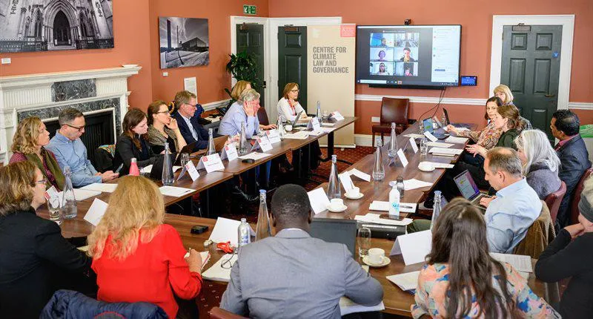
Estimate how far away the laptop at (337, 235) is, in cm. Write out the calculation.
Endpoints: (309, 232), (357, 231)
Actual size ≈ 23.2 cm
Size in pixels = sqrt((357 - 309)^2 + (232 - 231)^2) = 48 px
Focal length ≈ 640 px
Depth = focal length * actual size / size in pixels = 640 * 23.2 / 48 = 309.3 cm
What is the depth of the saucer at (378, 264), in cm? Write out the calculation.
Endpoints: (362, 261), (390, 262)
Actual size ≈ 13.8 cm
Size in pixels = sqrt((390 - 362)^2 + (262 - 261)^2) = 28 px
Depth = focal length * actual size / size in pixels = 640 * 13.8 / 28 = 315.4 cm
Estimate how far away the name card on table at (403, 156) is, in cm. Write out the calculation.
Endpoints: (398, 149), (406, 166)
Actual size ≈ 16.4 cm
Size in pixels = sqrt((406 - 398)^2 + (166 - 149)^2) = 19 px
Depth = focal length * actual size / size in pixels = 640 * 16.4 / 19 = 552.4 cm
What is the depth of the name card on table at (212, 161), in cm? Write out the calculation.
Endpoints: (197, 166), (222, 161)
Actual size ≈ 21.5 cm
Size in pixels = sqrt((222 - 197)^2 + (166 - 161)^2) = 25 px
Depth = focal length * actual size / size in pixels = 640 * 21.5 / 25 = 550.4 cm
